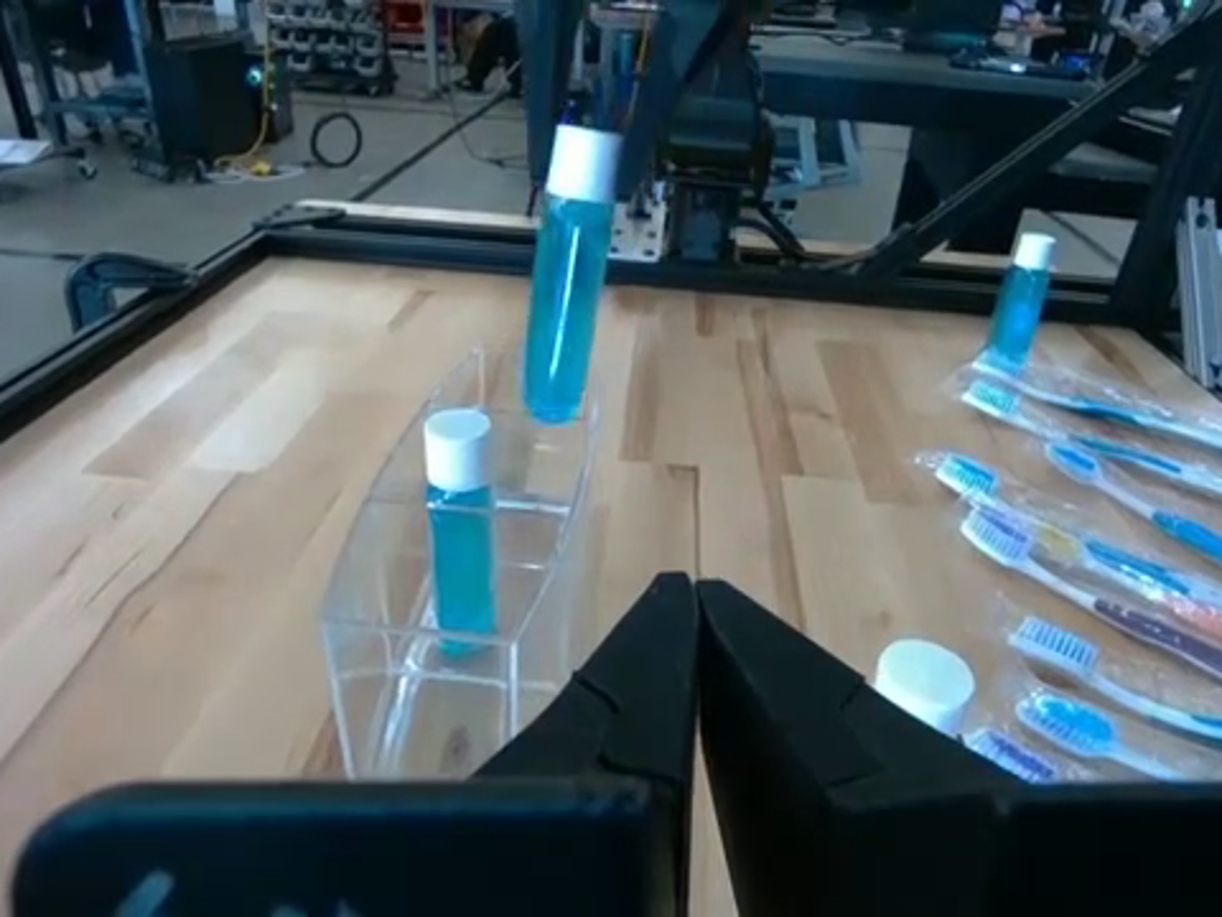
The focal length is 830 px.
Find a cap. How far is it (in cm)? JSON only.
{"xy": [925, 676], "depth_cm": 20.3}
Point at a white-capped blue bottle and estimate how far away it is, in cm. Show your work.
Position in the image: (579, 192)
Edge pixels: (546, 422), (591, 130)
Size in pixels = sqrt((591 - 546)^2 + (422 - 130)^2) = 295 px
True size: about 9.1 cm
Depth = focal length * true size / size in pixels = 830 * 9.1 / 295 = 25.6 cm
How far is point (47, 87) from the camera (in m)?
3.399
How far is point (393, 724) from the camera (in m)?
0.295
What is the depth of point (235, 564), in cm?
36.4
